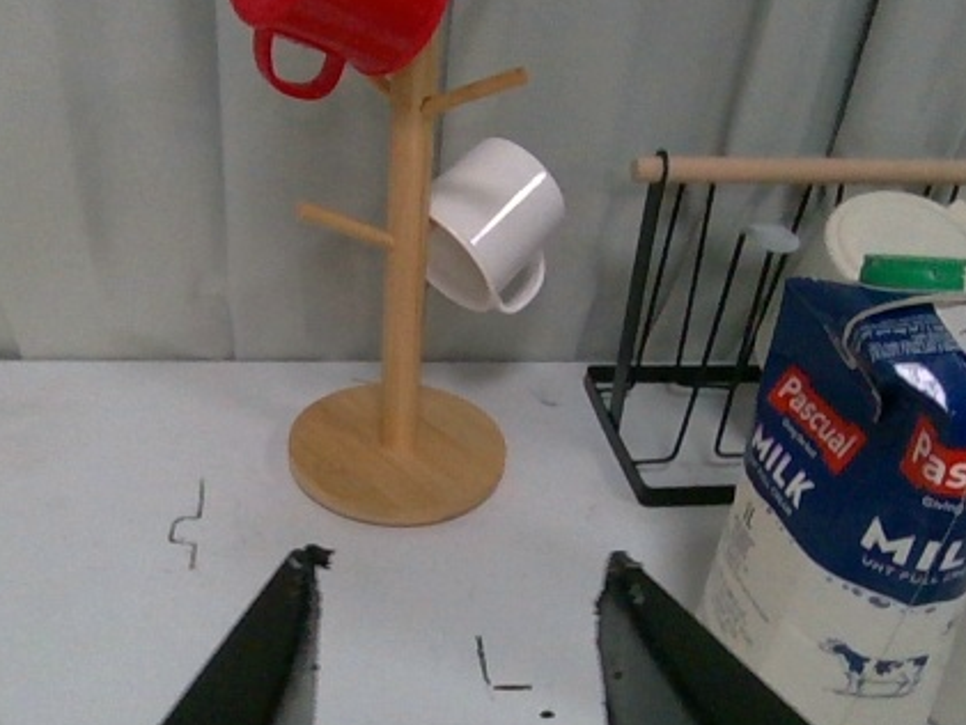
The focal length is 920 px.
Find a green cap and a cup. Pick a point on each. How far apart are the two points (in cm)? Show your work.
Green cap: at (891, 271), depth: about 30.0 cm
Cup: at (499, 207), depth: about 46.8 cm
Offset across the image: about 11.5 cm
Depth offset = 46.8 - 30.0 = 16.8 cm
Distance = sqrt(offset across the image^2 + depth offset^2) = sqrt(11.5^2 + 16.8^2) = 20.4 cm
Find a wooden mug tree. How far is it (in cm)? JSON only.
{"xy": [395, 453], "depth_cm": 52.2}
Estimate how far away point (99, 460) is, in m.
0.536
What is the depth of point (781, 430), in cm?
33.8
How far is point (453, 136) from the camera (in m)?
0.516
